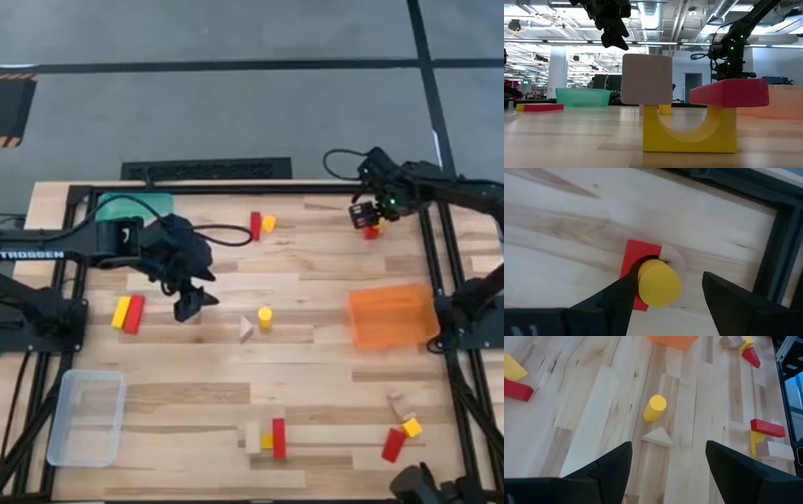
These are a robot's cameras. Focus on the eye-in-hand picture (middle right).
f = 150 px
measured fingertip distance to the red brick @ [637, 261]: 3.7 cm
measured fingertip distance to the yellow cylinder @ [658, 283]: 1.1 cm
